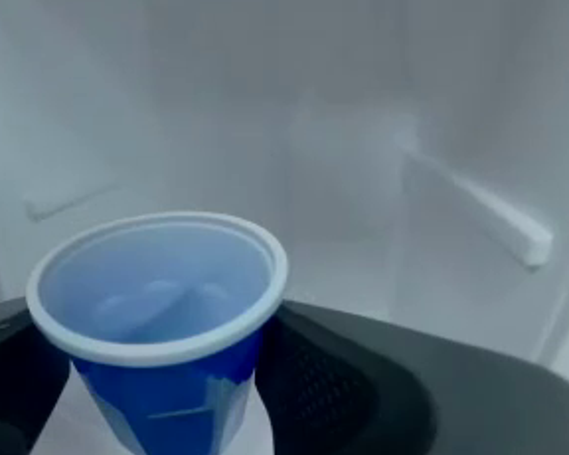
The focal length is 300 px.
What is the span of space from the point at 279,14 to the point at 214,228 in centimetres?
16.5

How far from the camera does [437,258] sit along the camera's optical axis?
25.4 cm

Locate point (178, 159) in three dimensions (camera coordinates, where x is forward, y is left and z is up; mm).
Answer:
(217, 80, 52)

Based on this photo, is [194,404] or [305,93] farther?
[305,93]

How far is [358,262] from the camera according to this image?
0.859ft

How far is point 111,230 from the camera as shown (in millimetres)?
85

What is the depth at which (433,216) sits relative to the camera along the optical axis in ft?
0.80

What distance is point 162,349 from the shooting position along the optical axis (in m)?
0.05

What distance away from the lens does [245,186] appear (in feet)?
0.76

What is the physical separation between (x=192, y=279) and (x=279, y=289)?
1.44 inches

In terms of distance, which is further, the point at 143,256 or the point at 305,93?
the point at 305,93

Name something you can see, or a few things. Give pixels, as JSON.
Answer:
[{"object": "blue cup", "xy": [159, 345]}]

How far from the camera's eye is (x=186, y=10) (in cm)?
16.4

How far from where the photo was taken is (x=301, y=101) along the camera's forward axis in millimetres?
205

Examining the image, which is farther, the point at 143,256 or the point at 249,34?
the point at 249,34

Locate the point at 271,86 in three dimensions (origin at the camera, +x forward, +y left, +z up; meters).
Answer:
(0.199, 0.005, 0.098)

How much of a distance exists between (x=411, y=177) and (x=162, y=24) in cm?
21.6

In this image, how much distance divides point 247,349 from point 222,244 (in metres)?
0.03
